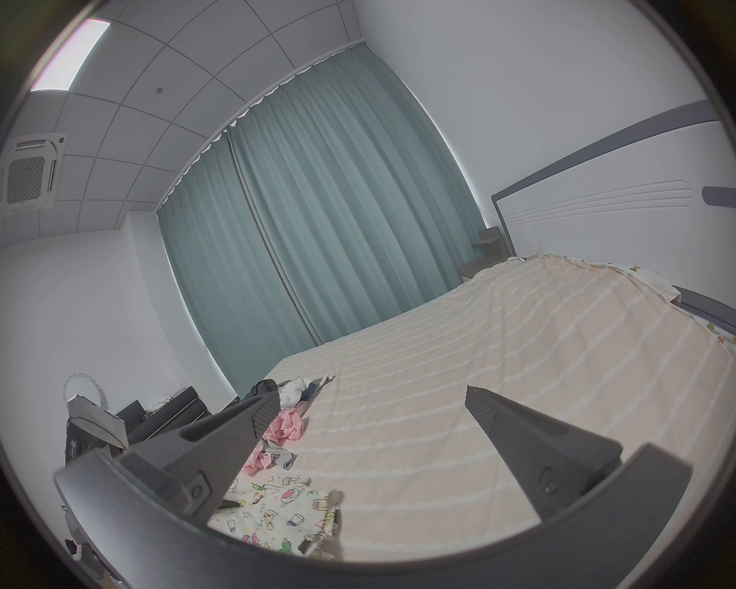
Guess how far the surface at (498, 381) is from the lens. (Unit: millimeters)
roughly 412 millimeters
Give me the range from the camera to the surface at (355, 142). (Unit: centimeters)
roughly 140.2 centimeters
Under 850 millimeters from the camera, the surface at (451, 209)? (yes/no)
no
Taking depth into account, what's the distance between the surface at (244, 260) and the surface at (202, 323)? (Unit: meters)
roughly 1.124 meters
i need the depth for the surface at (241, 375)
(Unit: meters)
roughly 2.090 meters
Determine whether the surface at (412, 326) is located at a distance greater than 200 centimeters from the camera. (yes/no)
no
